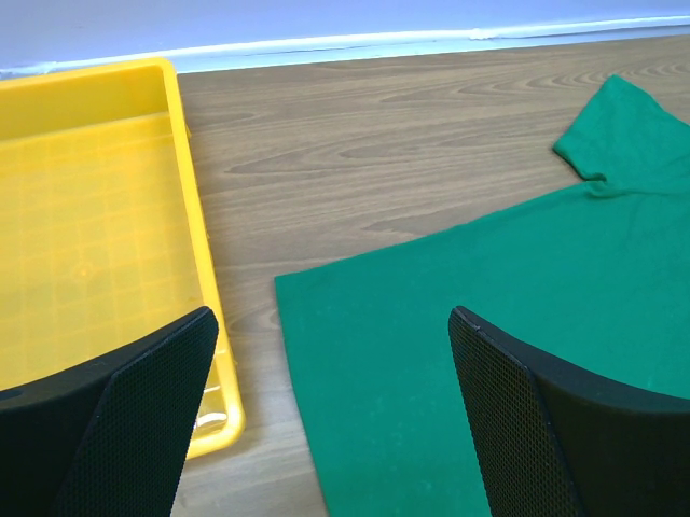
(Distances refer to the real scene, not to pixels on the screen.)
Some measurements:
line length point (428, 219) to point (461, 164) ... 84 mm
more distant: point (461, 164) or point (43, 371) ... Point (461, 164)
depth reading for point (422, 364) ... 375 mm
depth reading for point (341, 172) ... 450 mm
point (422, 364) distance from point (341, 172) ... 214 mm
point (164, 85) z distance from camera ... 434 mm
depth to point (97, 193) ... 418 mm
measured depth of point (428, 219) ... 435 mm
